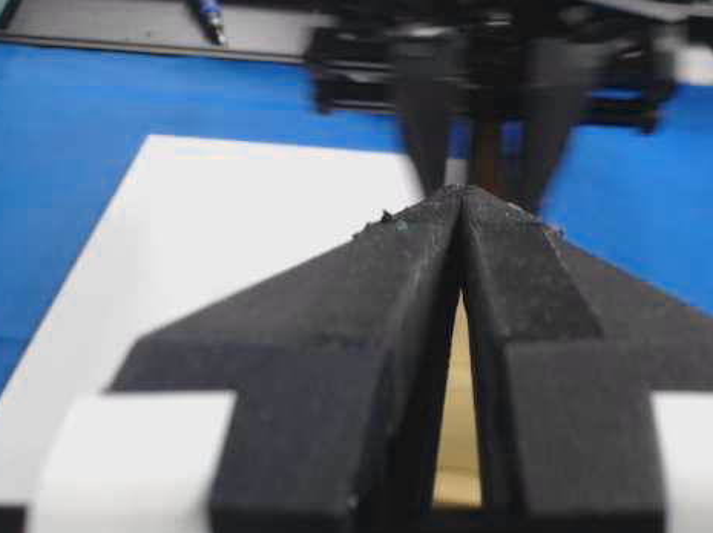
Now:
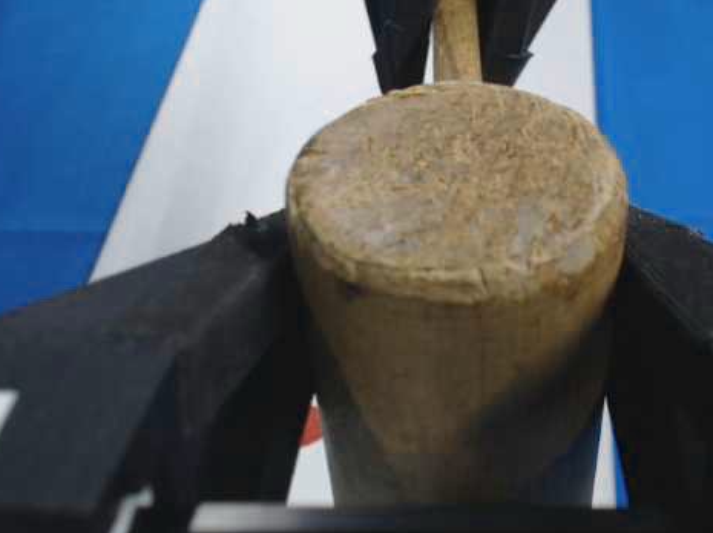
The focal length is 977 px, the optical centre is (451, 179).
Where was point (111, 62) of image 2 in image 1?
[45, 202]
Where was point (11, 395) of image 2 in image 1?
moved
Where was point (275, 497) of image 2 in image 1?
on the gripper
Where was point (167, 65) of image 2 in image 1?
[96, 209]
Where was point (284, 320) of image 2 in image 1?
on the gripper
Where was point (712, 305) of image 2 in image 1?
on the gripper
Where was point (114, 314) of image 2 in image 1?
on the gripper
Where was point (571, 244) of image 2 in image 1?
moved
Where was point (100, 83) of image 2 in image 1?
[34, 219]
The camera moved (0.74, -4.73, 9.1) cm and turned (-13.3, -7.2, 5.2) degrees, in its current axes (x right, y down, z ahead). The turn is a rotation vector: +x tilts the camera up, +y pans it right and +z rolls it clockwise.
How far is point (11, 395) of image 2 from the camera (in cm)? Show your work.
Same point in image 1: it moved, so can't triangulate
Depth ≈ 9.0 cm
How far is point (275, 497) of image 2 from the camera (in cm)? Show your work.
Same point in image 1: it moves with the camera, so can't triangulate
Depth ≈ 12.7 cm
